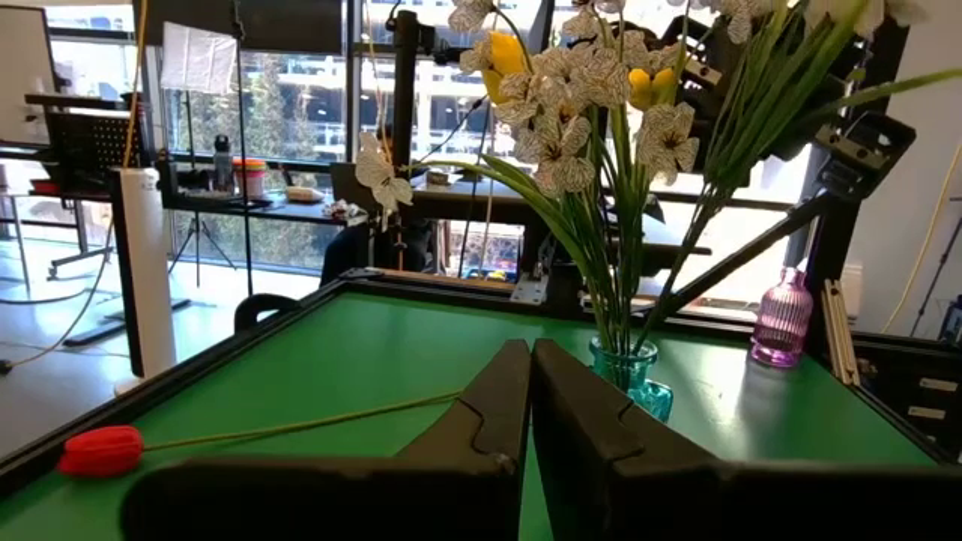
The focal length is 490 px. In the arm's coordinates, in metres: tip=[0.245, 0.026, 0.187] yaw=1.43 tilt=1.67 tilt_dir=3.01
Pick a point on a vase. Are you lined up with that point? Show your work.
Vase: at (632, 374)
Going straight down, the gripper lands: below the picture
Gap right in the picture ≈ 0.095 m
Gap up in the picture ≈ 0.195 m
Picture right, in the arm's axes = (cos(yaw), sin(yaw)) = (cos(1.43), sin(1.43)) = (0.140, 0.990)
Picture up, in the arm's axes = (-sin(yaw), cos(yaw)) = (-0.990, 0.140)
Move = gap right × picture right + gap up × picture up = 0.095 × (0.140, 0.990) + 0.195 × (-0.990, 0.140) = (-0.180, 0.121) m
New position = tip + move = (0.245, 0.026) + (-0.180, 0.121) = (0.065, 0.147) m
Length of the move = √((-0.180)² + 0.121²) = 0.217 m
Lined up (within 0.02 m)? 0.217 ≥ 0.02, so no
